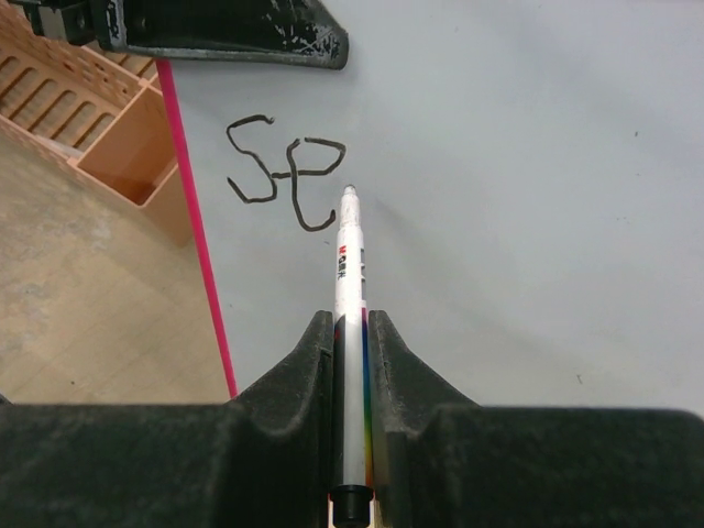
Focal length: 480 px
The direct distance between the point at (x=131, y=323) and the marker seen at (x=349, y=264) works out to 30.3 cm.
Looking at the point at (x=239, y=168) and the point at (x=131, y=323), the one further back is the point at (x=131, y=323).
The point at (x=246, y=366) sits 31.5 cm from the camera.
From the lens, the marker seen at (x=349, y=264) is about 16.4 cm away.
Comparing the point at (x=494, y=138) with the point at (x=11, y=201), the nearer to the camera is the point at (x=494, y=138).
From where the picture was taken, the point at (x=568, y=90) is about 20.0 cm away.
